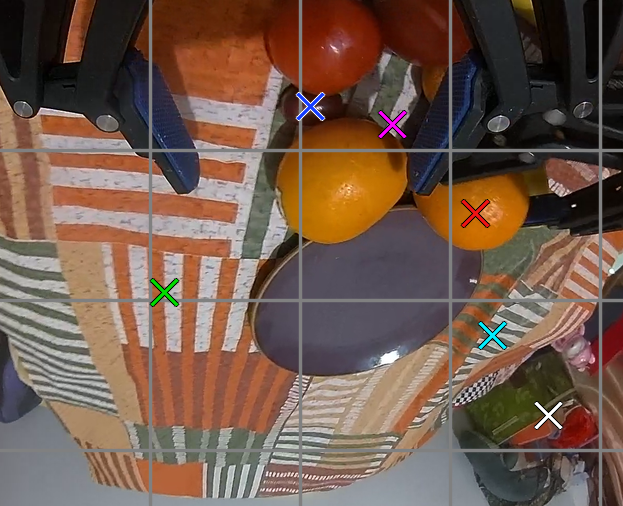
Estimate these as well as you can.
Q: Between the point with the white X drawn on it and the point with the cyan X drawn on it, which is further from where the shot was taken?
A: The point with the white X drawn on it, it's more distant.
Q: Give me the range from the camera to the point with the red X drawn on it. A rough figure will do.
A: The point with the red X drawn on it sits about 14 cm away.
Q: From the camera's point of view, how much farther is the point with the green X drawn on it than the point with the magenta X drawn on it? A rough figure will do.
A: 5 cm behind.
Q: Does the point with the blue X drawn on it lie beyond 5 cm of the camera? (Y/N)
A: Y
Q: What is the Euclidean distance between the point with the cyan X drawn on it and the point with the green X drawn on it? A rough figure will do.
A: Straight line: 39 cm.
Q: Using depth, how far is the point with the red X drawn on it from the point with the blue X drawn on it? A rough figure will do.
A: My estimate is 9 cm.
